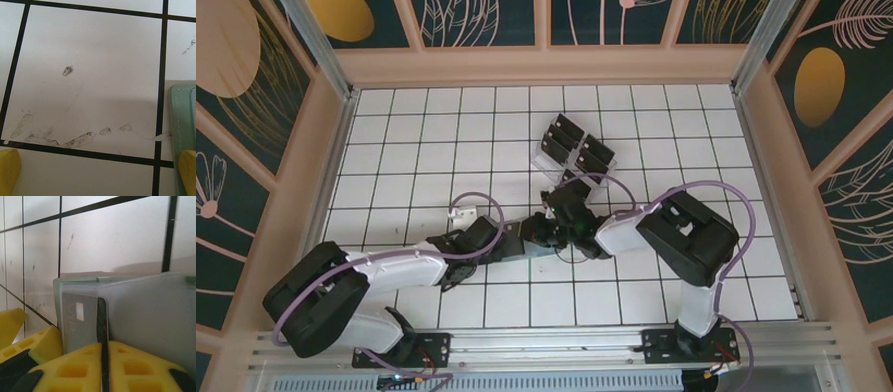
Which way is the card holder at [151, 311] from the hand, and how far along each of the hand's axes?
right by 0.8 inches; up by 0.9 inches; forward by 0.1 inches
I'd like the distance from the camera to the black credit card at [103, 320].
4.1 inches
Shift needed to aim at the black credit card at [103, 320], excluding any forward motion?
left by 0.1 inches; up by 0.3 inches
